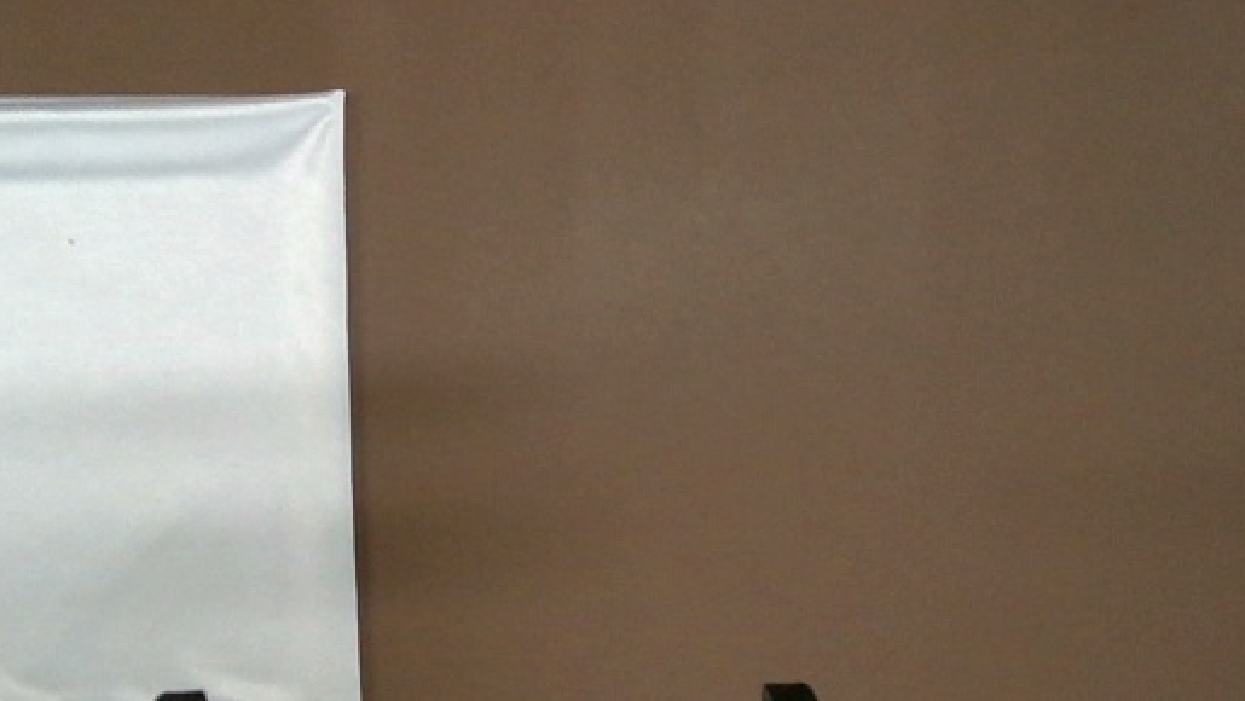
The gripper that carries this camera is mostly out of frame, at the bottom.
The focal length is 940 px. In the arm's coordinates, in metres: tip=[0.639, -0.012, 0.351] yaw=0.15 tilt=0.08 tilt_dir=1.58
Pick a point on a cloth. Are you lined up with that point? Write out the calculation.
Cloth: at (42, 380)
Spot straight below the gripper: (520, 442)
Gap right in the image ≈ -0.261 m
Gap up in the image ≈ 0.038 m
Image right, in the arm's axes = (cos(yaw), sin(yaw)) = (cos(0.15), sin(0.15)) = (0.989, 0.149)
Image up, in the arm's axes = (-sin(yaw), cos(yaw)) = (-0.149, 0.989)
Move = gap right · image right + gap up · image up = -0.261 · (0.989, 0.149) + 0.038 · (-0.149, 0.989) = (-0.264, -0.001) m
Goal = tip + move = (0.639, -0.012) + (-0.264, -0.001) = (0.375, -0.013) m
Length of the move = √((-0.264)² + (-0.001)²) = 0.264 m
Lined up (within 0.02 m)? 0.264 ≥ 0.02, so no
